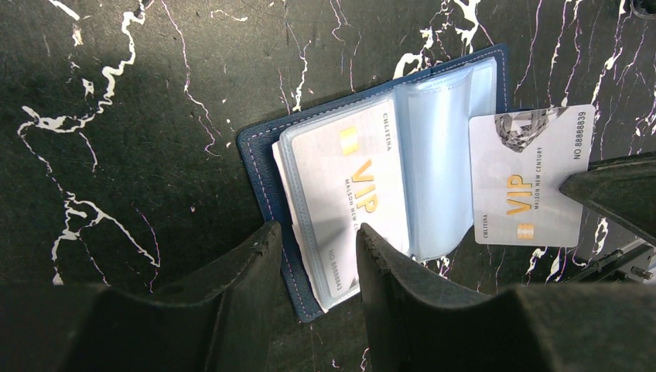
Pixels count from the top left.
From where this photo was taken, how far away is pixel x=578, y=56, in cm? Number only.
22.6
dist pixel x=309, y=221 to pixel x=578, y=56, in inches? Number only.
8.8
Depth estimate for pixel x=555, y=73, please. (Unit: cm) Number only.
21.9
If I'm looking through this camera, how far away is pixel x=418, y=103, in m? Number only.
0.154
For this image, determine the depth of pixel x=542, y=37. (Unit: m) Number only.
0.203
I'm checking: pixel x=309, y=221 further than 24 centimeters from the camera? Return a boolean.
false
